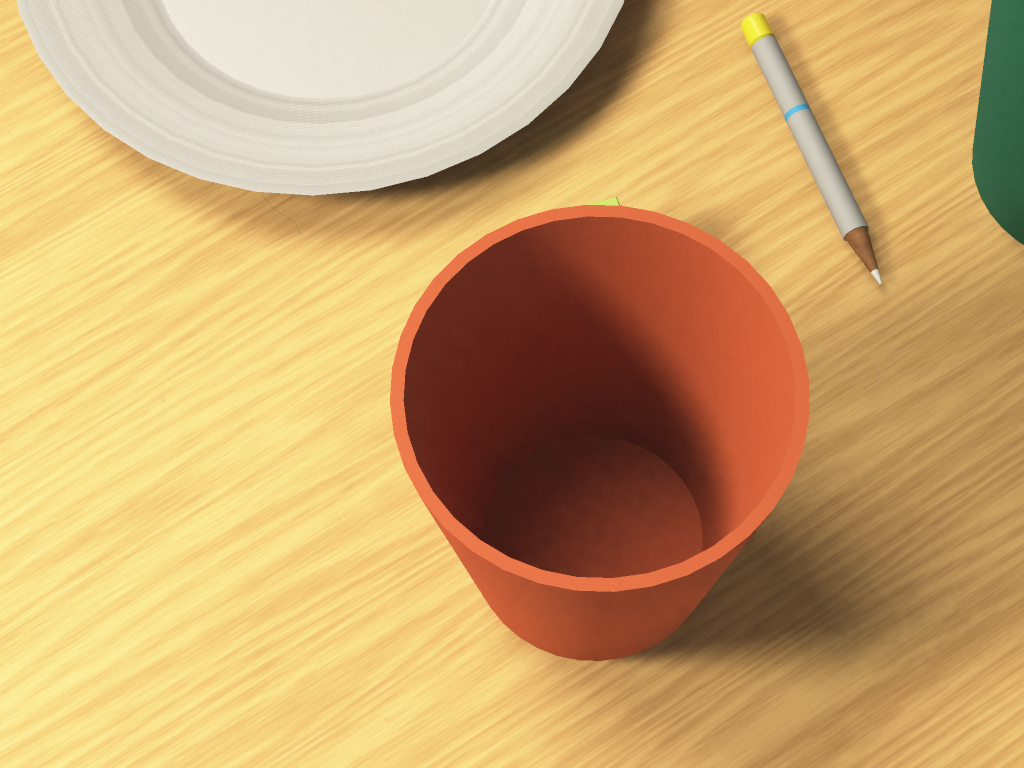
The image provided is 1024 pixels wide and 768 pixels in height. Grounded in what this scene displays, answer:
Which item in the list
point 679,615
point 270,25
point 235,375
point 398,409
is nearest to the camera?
point 398,409

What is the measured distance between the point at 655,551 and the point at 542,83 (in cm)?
13.7

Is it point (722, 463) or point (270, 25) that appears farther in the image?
point (270, 25)

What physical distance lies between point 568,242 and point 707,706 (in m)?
0.132

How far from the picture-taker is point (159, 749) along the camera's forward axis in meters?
0.523

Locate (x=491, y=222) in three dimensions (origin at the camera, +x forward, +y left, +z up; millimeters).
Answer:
(580, 6, 46)

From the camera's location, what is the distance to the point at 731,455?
0.504 meters

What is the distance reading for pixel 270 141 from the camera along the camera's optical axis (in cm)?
57.8

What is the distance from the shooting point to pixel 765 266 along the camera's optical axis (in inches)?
22.56

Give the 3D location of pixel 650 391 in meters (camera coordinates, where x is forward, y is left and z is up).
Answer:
(0.523, -0.035, -0.002)

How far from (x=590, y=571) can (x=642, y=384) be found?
0.171ft

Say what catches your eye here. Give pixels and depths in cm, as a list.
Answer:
- pen [810, 139]: 58.0 cm

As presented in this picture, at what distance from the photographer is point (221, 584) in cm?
54.0

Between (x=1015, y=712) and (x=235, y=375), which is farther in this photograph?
(x=235, y=375)

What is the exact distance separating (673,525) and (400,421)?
11.9 cm

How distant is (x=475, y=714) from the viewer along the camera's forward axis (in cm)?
52.5

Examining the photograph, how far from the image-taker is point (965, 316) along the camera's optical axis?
1.857 feet

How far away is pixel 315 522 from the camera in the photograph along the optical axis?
21.51 inches
